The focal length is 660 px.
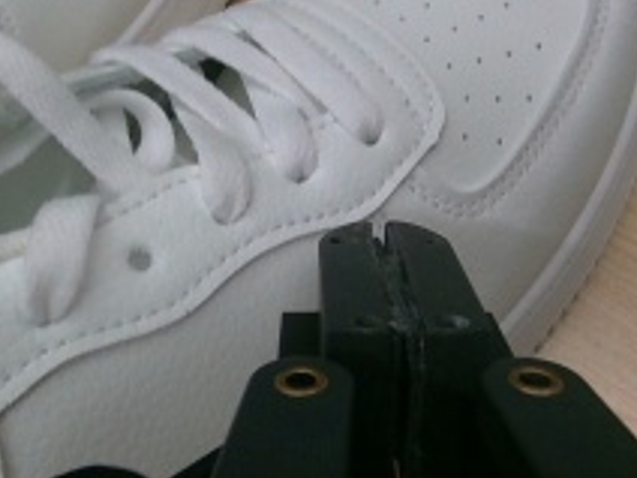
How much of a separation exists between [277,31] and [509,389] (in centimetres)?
9.6

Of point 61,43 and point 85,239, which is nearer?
point 85,239

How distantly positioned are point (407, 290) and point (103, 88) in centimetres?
7.4

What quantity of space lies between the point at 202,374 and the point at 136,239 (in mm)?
22

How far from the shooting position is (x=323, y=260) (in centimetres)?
9.6

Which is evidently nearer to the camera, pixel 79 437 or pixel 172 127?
pixel 79 437

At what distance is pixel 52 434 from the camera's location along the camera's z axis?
8.7 cm

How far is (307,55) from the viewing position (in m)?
0.13

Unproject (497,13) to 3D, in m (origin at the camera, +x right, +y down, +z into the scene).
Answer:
(0.042, -0.052, 0.151)

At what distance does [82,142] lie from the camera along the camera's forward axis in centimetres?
10.5

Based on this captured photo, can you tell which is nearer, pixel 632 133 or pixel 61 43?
pixel 632 133

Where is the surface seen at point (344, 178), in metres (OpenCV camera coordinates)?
(0.005, -0.011, 0.118)

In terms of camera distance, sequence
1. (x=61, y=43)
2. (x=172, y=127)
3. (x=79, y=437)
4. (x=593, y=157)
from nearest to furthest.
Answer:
(x=79, y=437)
(x=172, y=127)
(x=593, y=157)
(x=61, y=43)

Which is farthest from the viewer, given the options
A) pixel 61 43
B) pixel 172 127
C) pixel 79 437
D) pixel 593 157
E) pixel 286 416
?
pixel 61 43

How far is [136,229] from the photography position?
0.10 metres

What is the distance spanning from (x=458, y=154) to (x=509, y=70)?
0.03 meters

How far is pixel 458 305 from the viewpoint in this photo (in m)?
0.08

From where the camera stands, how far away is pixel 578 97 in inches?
5.45

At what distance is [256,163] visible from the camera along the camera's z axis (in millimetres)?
116

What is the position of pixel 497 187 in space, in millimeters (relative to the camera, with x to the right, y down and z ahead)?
(36, -10, 130)

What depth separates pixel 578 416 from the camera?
0.213 feet

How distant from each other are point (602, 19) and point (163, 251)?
0.11 meters

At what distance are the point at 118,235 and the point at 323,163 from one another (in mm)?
40
